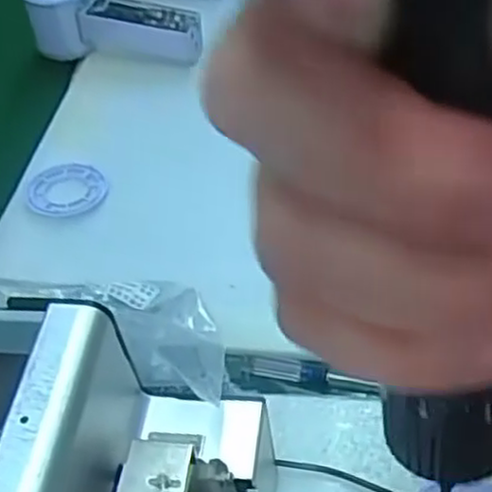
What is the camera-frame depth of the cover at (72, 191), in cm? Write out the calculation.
Opposite edges: (25, 191), (108, 191)
True span across the view ≈ 6.0 cm
Span in the image = 108 - 25 = 83 px
Focal length ≈ 750 px
Distance from the camera = focal length · true span / span in the image = 750 · 6.0 / 83 = 54.2 cm
